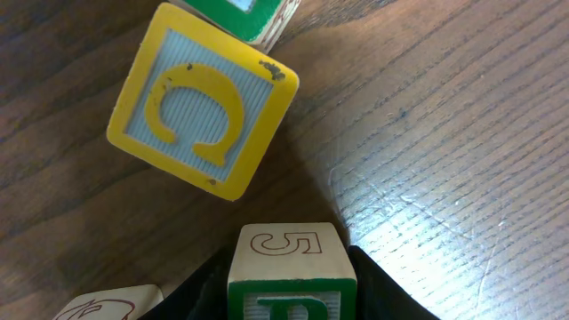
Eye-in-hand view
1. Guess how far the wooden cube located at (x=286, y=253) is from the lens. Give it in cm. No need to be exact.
About 8 centimetres
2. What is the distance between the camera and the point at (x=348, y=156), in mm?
About 89 millimetres
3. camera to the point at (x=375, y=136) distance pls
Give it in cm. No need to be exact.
About 9 centimetres
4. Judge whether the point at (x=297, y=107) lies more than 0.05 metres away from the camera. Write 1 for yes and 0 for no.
1
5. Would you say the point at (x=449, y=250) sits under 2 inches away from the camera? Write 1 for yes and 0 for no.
0
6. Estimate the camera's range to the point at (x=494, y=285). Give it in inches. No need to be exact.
About 4 inches
